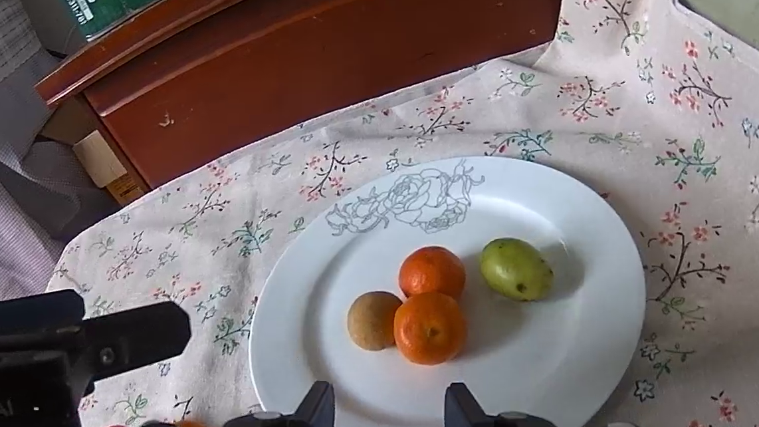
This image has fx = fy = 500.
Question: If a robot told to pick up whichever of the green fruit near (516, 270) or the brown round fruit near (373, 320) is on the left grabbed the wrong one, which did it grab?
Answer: the green fruit

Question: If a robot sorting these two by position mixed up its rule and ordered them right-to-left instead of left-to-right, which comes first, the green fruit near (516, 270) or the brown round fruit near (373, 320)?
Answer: the green fruit

